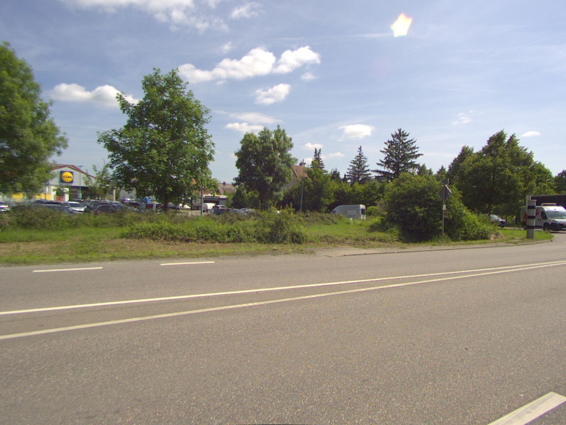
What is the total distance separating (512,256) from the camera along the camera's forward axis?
41.1 feet

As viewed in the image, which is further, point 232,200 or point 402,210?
point 232,200

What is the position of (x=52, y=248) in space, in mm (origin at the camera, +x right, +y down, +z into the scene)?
(-8082, 1208, 12028)

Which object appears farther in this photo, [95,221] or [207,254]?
[95,221]

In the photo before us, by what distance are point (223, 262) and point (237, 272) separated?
167cm

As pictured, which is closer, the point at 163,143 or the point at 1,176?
the point at 1,176

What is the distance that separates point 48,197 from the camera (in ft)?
189

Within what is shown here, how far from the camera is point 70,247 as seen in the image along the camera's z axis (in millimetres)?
12269

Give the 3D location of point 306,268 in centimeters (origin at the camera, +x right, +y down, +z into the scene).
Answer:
(62, 142, 922)

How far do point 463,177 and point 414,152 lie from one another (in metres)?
34.7

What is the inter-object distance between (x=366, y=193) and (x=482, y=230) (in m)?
25.8

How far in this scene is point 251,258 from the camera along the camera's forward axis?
415 inches

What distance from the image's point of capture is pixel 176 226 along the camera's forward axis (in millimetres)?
15830

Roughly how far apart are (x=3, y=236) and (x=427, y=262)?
14.6m

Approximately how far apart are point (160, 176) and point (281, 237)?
832 centimetres

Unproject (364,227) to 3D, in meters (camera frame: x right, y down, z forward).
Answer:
(6.15, 1.12, 26.48)

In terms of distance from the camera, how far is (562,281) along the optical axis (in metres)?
8.11

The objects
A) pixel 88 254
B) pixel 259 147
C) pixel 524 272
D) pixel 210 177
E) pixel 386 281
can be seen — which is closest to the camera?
pixel 386 281

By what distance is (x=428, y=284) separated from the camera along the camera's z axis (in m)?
7.35

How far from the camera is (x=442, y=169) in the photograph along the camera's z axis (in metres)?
51.6

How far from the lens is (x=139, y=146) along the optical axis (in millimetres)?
20337

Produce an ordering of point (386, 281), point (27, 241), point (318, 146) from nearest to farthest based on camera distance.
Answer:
point (386, 281)
point (27, 241)
point (318, 146)

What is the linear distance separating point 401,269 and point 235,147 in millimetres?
22002
